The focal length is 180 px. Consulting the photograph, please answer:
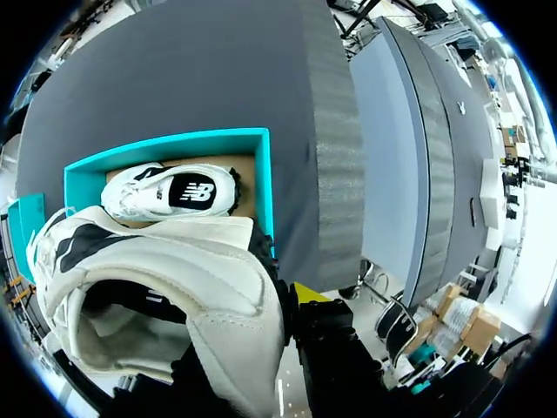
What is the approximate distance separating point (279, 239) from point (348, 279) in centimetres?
21.9

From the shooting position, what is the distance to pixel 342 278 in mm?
419

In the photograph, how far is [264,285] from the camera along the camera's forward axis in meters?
0.080

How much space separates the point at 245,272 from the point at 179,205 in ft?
0.835

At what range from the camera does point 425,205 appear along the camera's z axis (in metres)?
0.471

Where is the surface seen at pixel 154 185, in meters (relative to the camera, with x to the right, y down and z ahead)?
(-0.182, -0.042, 0.227)

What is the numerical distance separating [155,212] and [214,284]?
22.9cm

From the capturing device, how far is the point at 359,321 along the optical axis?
57.57 inches

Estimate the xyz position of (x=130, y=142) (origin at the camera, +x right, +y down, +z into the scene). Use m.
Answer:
(-0.317, -0.154, 0.283)

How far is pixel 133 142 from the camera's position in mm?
285

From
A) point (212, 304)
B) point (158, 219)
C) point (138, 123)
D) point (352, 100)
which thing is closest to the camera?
point (212, 304)

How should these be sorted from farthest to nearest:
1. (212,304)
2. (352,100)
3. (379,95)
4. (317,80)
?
1. (379,95)
2. (352,100)
3. (317,80)
4. (212,304)

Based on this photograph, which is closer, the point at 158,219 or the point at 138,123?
the point at 158,219

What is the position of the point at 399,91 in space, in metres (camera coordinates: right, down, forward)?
(0.463, -0.464, 0.465)

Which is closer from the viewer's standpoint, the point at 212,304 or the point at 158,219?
the point at 212,304

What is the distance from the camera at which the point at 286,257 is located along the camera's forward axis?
382mm

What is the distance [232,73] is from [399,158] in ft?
2.051

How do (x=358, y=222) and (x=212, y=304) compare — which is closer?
(x=212, y=304)

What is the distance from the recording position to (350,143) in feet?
1.227

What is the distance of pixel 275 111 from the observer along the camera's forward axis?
33.3 centimetres

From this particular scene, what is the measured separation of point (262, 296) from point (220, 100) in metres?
0.370

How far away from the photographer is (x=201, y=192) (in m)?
0.281

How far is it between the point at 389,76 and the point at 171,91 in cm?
76.2
